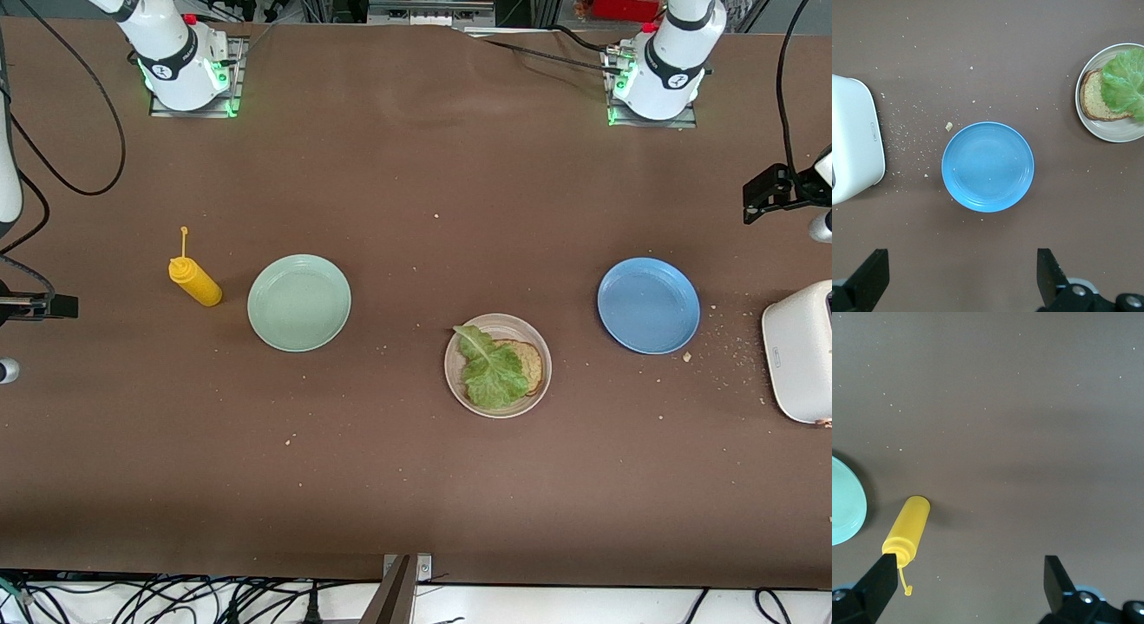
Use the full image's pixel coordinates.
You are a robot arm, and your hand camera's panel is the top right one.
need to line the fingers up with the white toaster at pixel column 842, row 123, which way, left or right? Left
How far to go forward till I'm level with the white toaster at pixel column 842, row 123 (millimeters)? 245 millimeters
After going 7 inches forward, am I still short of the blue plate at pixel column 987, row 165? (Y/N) Y
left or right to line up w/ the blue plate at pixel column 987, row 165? Right
